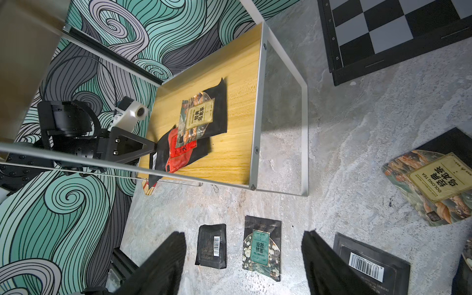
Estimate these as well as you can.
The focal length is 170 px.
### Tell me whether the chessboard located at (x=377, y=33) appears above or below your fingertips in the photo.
above

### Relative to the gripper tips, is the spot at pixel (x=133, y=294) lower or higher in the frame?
lower

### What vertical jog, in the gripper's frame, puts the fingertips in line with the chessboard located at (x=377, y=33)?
116 mm up

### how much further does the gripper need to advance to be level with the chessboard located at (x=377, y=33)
219 mm

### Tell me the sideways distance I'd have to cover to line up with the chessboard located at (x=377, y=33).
195 mm right

